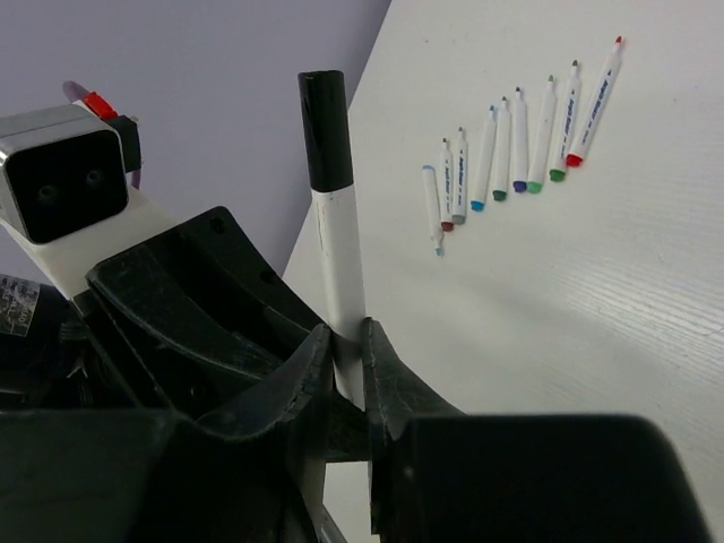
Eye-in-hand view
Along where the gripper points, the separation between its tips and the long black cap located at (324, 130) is 24 mm.
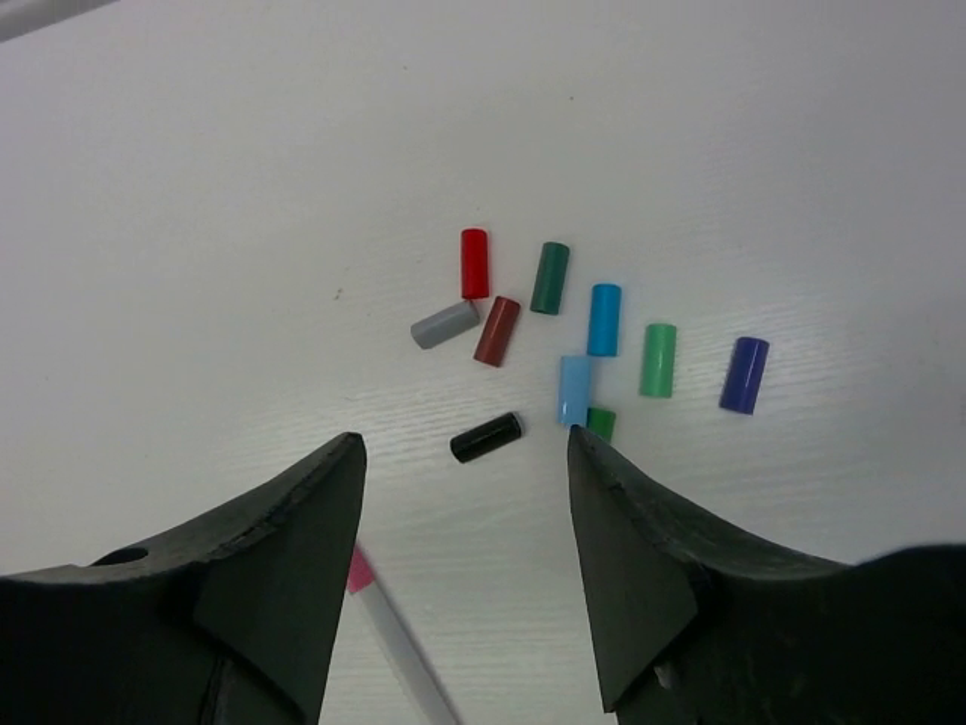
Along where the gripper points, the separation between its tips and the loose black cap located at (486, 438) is 62 mm.
